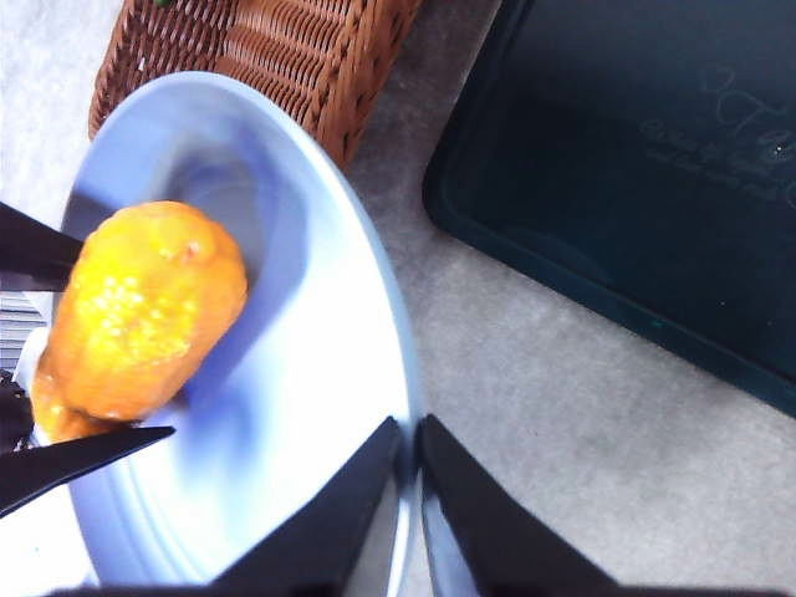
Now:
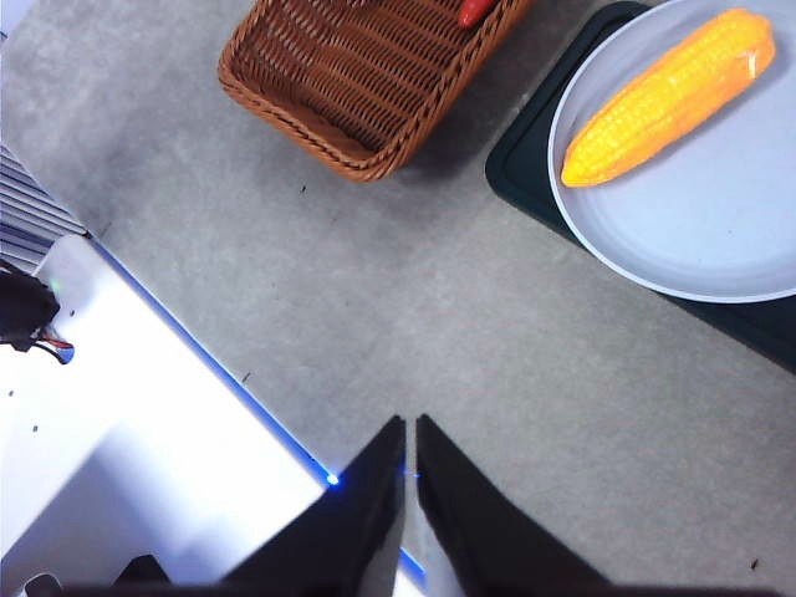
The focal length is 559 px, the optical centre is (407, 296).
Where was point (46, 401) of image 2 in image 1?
[42, 519]
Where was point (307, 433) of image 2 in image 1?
hidden
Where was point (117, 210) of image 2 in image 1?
hidden
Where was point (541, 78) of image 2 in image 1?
[481, 39]
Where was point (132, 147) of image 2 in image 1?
hidden
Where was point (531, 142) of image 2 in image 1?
[479, 142]
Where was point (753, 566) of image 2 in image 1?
out of view
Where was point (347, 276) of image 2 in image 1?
hidden
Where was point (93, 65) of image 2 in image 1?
[27, 131]
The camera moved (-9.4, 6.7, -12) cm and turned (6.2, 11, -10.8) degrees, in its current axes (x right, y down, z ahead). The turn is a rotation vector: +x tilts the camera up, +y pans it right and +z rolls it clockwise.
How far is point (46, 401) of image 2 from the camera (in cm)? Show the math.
Same point in image 1: (42, 519)
Lens distortion: small
With the camera's turn undone = (42, 519) rotated by (-6.2, -11, 10.8) degrees = (-214, 538)
Disparity in x = -214 - 46 = -260 px
Pixels from centre = -214 - 407 = -621 px
Depth = (focal length · move right - pixels from centre · move ahead) / disparity = (559 · (-9.4) - (-621) · (-12)) / (-260) = (-5254.6 - 7452) / (-260) = -12706.6 / (-260) = 48.9 cm
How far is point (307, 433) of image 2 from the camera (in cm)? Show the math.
Same point in image 1: hidden, so can't triangulate
Depth ≈ 40.0 cm
